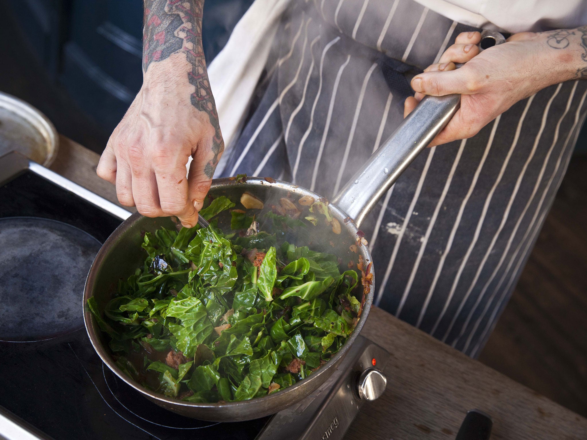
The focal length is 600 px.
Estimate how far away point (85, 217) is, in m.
0.610
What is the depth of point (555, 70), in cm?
57.5
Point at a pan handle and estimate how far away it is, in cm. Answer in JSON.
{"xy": [400, 148], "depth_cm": 53.2}
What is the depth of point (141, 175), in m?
0.477
